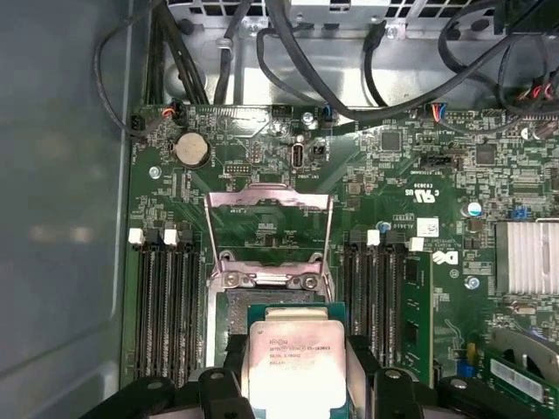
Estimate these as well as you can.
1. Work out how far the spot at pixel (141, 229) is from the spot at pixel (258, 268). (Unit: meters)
about 0.071m
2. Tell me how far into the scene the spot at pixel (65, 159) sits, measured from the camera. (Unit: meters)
about 0.159m
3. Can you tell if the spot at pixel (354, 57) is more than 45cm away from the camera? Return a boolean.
false
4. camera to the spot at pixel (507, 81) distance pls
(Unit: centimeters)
about 22.2cm
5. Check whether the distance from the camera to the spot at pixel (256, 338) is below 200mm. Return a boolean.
true
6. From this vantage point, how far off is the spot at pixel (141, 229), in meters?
about 0.199m
